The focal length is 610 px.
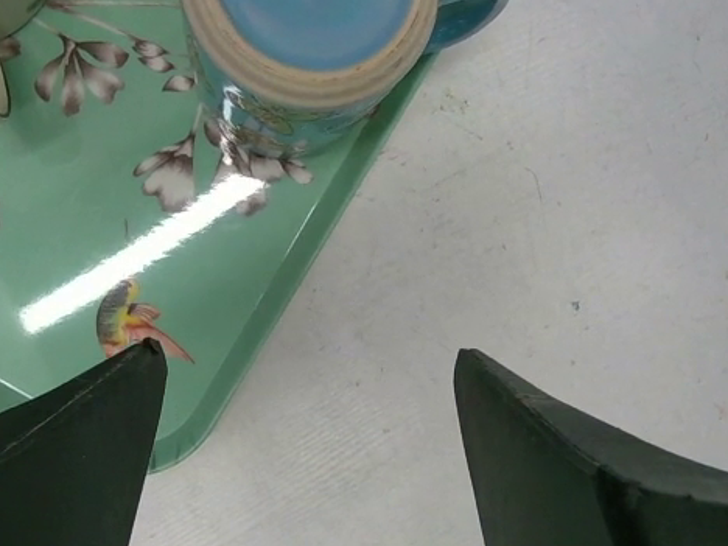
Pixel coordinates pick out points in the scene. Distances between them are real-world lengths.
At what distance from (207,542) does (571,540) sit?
0.267 meters

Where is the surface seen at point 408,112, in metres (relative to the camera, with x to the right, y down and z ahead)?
(0.022, -0.082, 0.319)

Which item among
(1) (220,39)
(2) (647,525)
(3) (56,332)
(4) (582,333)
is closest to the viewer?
(2) (647,525)

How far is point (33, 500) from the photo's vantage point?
0.084 meters

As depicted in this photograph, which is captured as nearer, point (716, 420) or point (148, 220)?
point (148, 220)

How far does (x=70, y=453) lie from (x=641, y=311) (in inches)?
12.60

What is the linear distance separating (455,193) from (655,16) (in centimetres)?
15.0

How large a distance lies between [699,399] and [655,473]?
32.1cm

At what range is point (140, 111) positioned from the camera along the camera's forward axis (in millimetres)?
288

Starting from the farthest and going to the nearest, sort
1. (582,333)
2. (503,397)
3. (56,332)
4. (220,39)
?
1. (582,333)
2. (56,332)
3. (220,39)
4. (503,397)

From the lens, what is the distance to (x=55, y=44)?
28.0cm

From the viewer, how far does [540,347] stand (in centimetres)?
33.4

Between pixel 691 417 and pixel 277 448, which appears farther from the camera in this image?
pixel 691 417

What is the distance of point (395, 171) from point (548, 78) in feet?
0.319

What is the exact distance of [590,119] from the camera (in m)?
0.337

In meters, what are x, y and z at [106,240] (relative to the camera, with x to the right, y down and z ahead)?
(-0.124, -0.016, 0.287)

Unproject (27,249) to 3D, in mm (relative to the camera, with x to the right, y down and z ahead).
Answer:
(-160, -11, 280)

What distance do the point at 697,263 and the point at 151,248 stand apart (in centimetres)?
29.5

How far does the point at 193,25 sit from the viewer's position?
7.34 inches

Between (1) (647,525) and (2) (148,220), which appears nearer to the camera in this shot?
(1) (647,525)

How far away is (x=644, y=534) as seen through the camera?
0.062 metres

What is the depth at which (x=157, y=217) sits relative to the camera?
0.291 m

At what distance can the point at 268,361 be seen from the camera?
0.307m
